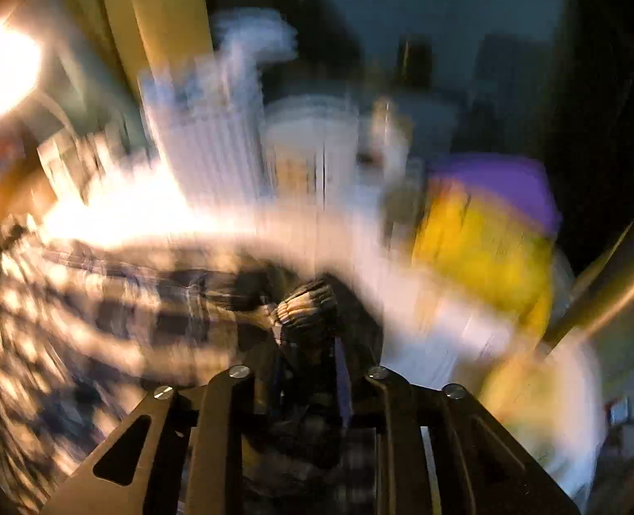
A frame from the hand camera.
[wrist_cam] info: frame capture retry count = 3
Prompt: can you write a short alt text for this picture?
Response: a blurry view past a dark gripper of plaid fabric and a cluttered, brightly lit surface.

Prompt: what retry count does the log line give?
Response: 3 retries

Prompt: Checking: how far is the point at <313, 161> from my camera right now?
Response: ~20.2 cm.

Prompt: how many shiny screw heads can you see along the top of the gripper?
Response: four

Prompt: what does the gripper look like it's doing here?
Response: maybe handling some checked cloth, but it's too blurry to be sure

Prompt: Relative to the camera, is the surface at <121, 265> farther off than the point at <107, 317>?
Response: Yes.

Prompt: Tell me how far into the scene the surface at <356, 409> sits, measured from the camera.
Response: ~6.4 cm.

Prompt: The surface at <474, 161> is how far from the camera?
Response: ~25.6 cm.

